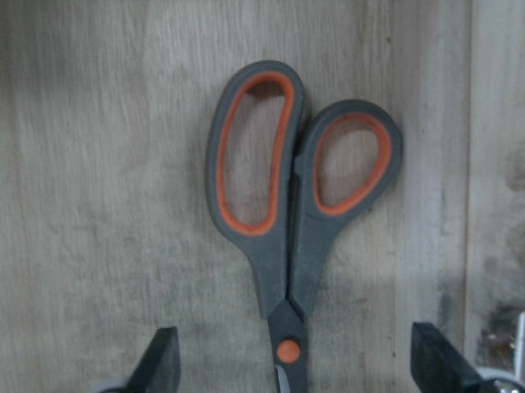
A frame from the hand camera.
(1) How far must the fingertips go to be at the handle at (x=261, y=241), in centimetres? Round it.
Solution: 4 cm in a straight line.
